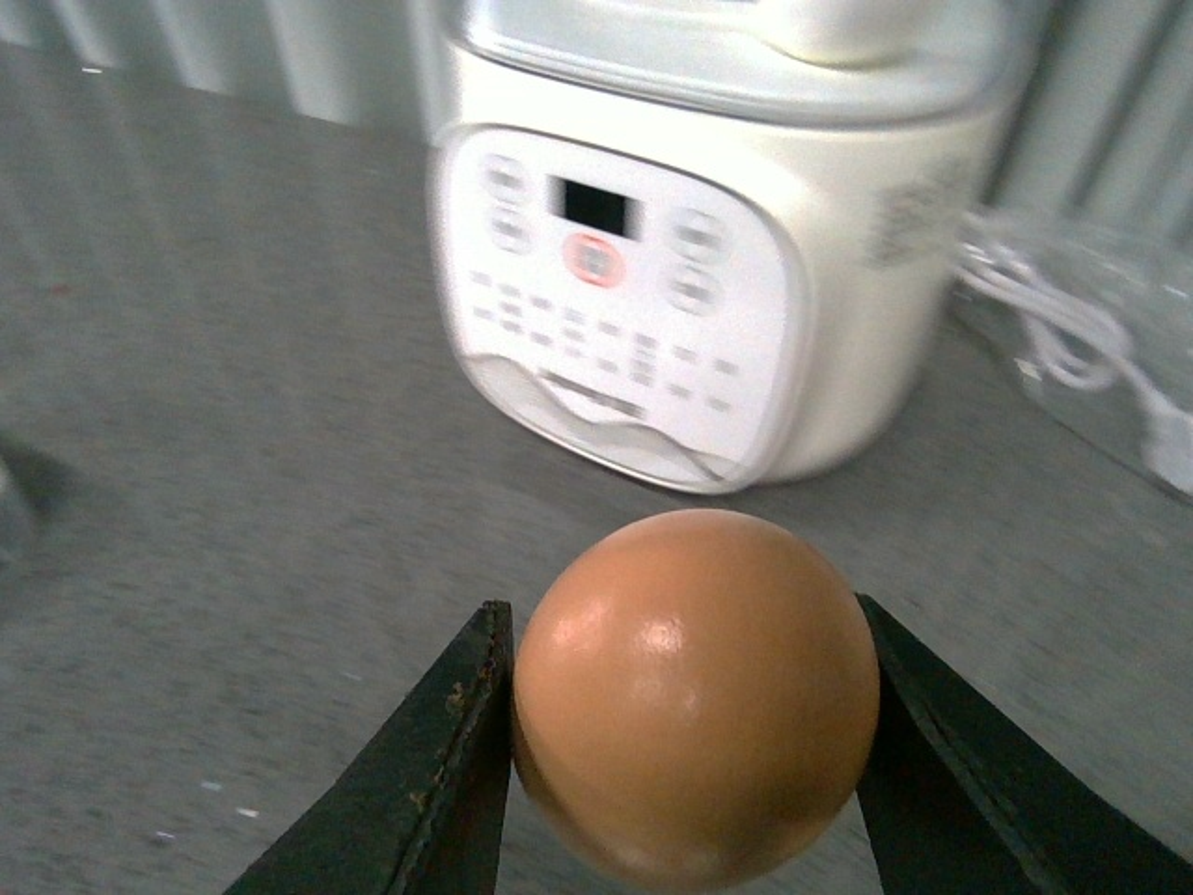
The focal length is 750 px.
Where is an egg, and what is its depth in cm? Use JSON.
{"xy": [698, 662], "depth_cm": 7.6}
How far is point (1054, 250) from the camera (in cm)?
40.9
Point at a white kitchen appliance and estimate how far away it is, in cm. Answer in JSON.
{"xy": [694, 222], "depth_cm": 22.6}
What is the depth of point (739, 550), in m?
0.084
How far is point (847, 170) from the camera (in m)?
0.212
